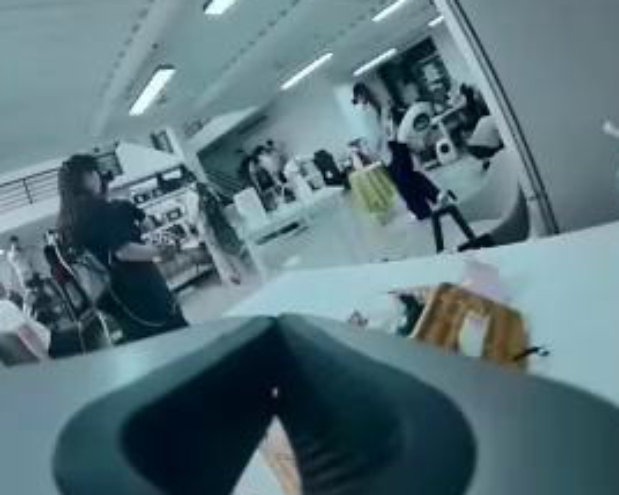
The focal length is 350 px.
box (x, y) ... (472, 324)
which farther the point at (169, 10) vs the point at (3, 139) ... point at (3, 139)
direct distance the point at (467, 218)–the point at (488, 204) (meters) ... 0.13
